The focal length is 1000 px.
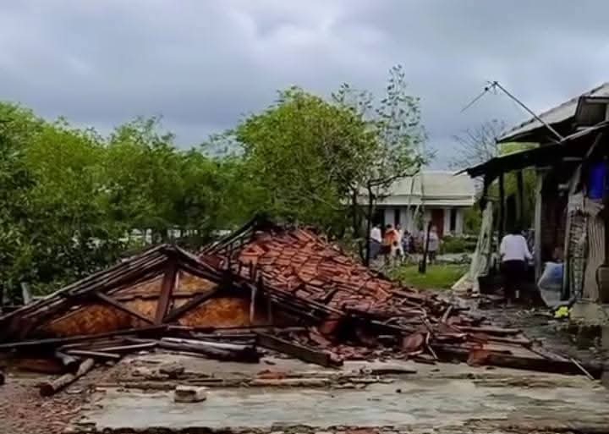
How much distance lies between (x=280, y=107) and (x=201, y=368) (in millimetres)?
23963

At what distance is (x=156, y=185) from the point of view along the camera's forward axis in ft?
103

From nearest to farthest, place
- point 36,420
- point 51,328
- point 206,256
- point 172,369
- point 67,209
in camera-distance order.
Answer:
point 36,420
point 172,369
point 51,328
point 206,256
point 67,209

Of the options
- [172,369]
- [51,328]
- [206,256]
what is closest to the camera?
[172,369]

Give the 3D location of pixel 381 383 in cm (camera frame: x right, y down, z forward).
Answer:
(78, 169, 1011)

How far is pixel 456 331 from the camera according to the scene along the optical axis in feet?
44.3

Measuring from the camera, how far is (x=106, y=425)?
315 inches

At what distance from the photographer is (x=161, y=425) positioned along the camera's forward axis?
26.3ft

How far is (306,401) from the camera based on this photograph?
30.0 ft

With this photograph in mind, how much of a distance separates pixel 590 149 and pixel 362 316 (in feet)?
14.7

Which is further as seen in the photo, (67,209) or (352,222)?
(352,222)

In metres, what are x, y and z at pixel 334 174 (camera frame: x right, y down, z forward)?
(0.90, -1.27, 29.98)

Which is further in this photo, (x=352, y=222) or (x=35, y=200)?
(x=352, y=222)

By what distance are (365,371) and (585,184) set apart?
8330 millimetres

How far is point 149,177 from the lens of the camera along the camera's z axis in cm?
3141

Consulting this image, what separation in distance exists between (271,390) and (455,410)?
73.0 inches

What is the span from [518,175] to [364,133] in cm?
743

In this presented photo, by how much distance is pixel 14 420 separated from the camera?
27.8ft

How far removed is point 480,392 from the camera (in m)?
9.77

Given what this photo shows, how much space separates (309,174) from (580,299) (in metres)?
14.3

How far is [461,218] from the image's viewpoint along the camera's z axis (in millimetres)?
55719

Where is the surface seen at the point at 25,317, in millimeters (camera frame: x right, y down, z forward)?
(-3412, 1232, 12219)

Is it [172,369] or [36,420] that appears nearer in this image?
[36,420]
